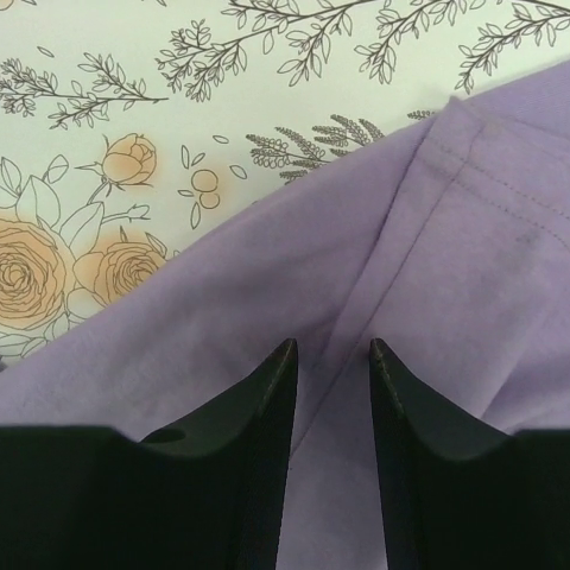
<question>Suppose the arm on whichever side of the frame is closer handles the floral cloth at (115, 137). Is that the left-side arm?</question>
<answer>yes</answer>
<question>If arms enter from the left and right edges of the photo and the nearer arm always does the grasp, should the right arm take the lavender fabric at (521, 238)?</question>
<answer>yes</answer>
